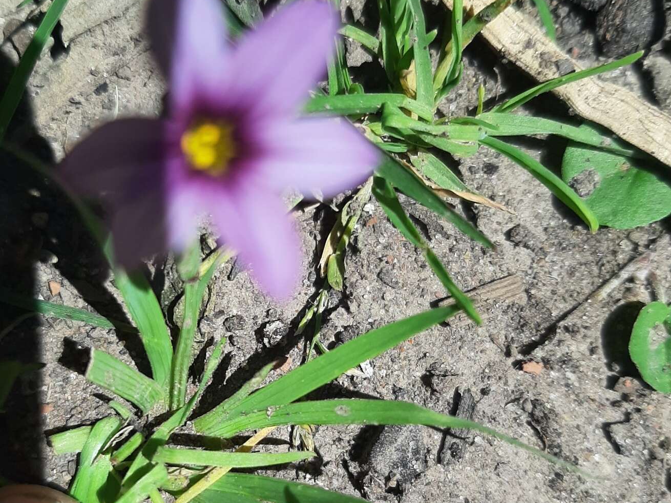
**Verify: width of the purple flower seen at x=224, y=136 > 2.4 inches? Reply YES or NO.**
NO

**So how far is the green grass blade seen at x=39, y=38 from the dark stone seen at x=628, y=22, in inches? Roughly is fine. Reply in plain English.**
roughly 3 inches

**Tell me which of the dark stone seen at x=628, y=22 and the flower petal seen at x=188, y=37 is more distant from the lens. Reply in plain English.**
That's the dark stone.

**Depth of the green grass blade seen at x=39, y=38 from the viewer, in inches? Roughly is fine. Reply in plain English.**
4 inches or so.

